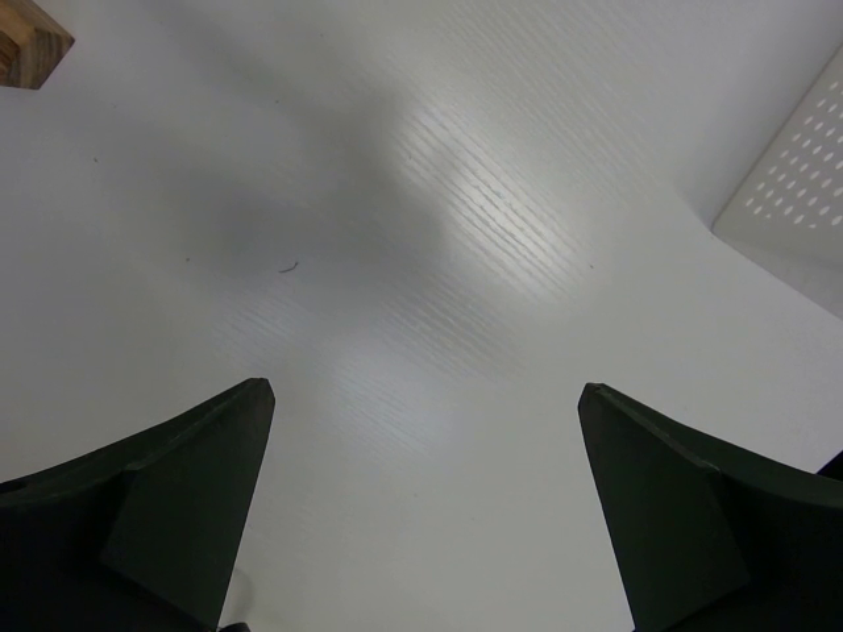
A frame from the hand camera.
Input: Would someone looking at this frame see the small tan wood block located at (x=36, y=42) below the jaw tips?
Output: no
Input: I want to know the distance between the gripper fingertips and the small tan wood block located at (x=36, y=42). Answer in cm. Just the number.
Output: 21.1
